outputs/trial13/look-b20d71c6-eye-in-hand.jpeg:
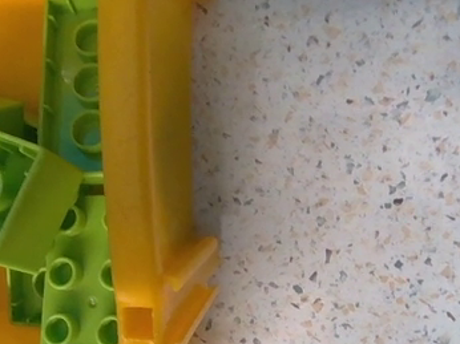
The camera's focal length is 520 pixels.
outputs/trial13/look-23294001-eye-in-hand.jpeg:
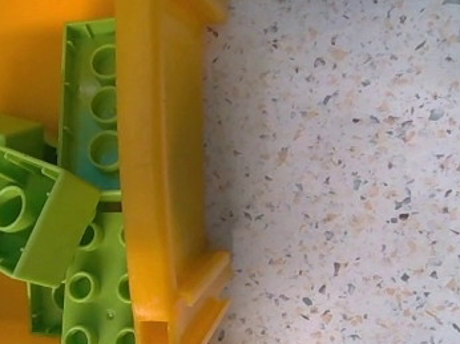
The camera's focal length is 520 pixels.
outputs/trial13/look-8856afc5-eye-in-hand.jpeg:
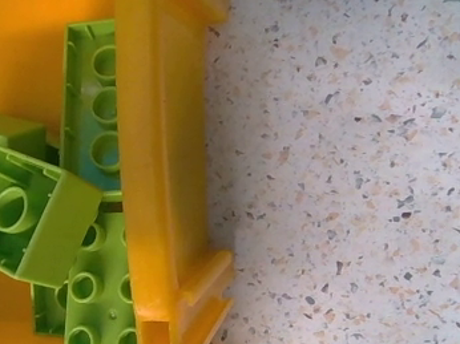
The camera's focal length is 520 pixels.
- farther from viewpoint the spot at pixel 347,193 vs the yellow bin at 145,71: the spot at pixel 347,193
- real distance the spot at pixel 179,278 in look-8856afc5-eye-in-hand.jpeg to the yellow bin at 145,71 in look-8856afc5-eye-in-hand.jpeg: 5.3 centimeters
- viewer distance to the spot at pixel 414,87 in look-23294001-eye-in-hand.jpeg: 17.4 centimeters
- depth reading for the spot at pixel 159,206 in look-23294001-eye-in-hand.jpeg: 11.4 centimeters
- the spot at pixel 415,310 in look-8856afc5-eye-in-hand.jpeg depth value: 17.8 centimeters
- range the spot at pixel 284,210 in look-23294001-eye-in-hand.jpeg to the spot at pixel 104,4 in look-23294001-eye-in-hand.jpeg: 10.0 centimeters
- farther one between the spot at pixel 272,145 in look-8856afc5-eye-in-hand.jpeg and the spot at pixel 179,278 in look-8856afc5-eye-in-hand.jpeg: the spot at pixel 272,145 in look-8856afc5-eye-in-hand.jpeg
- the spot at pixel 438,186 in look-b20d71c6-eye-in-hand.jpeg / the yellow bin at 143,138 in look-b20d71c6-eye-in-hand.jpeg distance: 10.4 centimeters
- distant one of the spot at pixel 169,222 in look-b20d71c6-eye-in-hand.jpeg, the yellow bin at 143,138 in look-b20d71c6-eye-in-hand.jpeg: the spot at pixel 169,222 in look-b20d71c6-eye-in-hand.jpeg
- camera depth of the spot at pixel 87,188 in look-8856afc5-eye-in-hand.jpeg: 14.5 centimeters
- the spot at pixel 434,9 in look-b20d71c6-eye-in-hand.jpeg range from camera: 16.6 centimeters
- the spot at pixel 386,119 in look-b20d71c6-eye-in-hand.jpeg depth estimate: 17.0 centimeters
